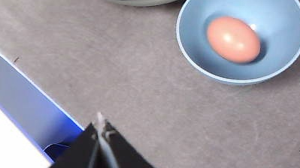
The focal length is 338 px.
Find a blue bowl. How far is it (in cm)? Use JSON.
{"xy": [279, 28], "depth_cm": 36.1}
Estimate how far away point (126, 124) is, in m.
0.390
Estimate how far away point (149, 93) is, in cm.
39.6
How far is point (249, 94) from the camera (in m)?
0.367
